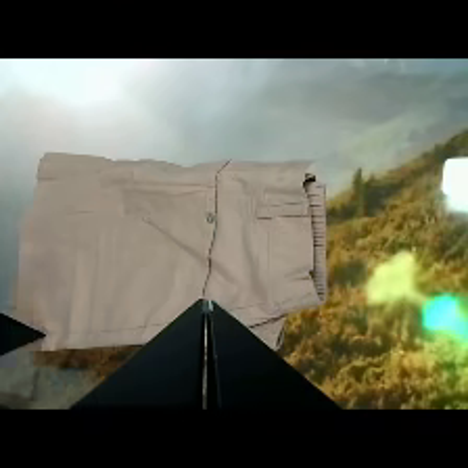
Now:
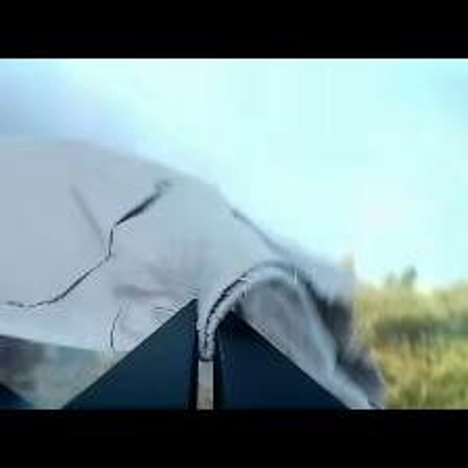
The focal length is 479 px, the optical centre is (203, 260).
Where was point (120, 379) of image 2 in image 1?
on the gripper
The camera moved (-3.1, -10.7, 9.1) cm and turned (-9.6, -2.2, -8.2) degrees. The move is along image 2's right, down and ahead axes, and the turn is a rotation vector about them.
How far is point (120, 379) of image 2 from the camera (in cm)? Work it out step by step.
In image 1: it moves with the camera, so can't triangulate
Depth ≈ 11.4 cm
